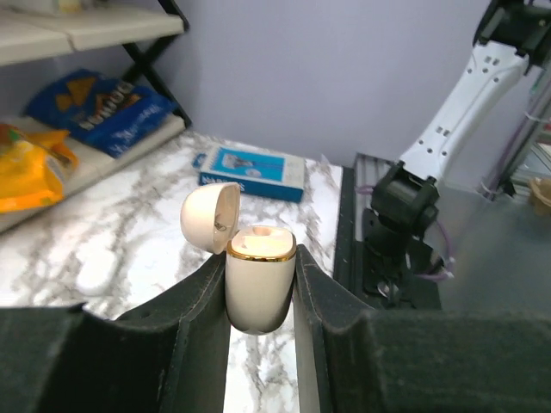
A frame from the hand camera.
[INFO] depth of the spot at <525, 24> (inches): 16
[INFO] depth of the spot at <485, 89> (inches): 17
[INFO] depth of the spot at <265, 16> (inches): 26
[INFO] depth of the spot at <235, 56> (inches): 28
